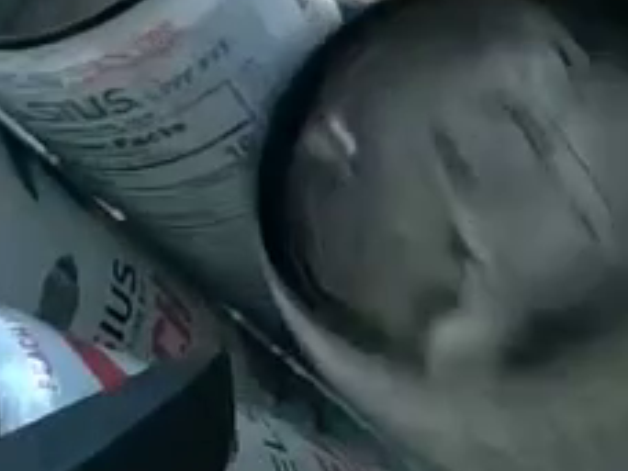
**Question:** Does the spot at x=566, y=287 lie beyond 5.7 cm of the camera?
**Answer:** yes

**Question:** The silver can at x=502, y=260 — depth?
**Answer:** 10.0 cm

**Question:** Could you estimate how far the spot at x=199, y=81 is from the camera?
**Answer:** 13.7 cm

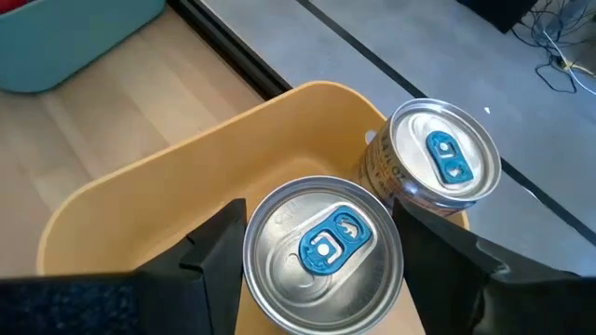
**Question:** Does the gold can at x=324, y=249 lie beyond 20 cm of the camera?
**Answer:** no

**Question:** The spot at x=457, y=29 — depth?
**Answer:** 203.4 cm

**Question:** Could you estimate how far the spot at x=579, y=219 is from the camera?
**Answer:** 143.6 cm

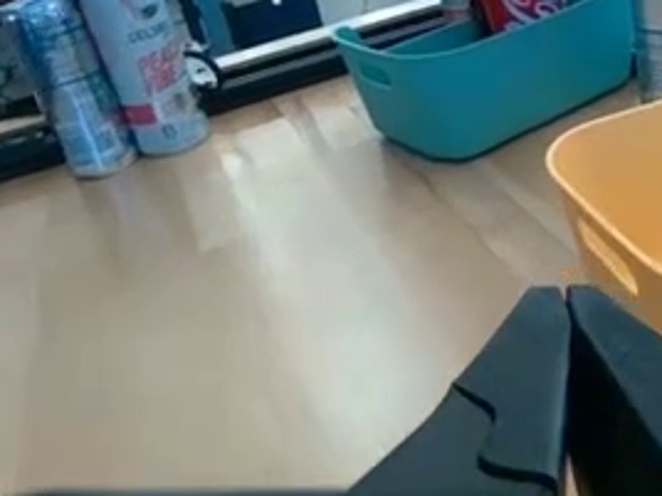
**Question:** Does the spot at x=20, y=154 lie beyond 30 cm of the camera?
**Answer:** yes

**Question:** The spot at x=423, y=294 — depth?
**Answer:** 40.6 cm

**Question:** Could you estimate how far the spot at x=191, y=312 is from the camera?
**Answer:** 45.6 cm

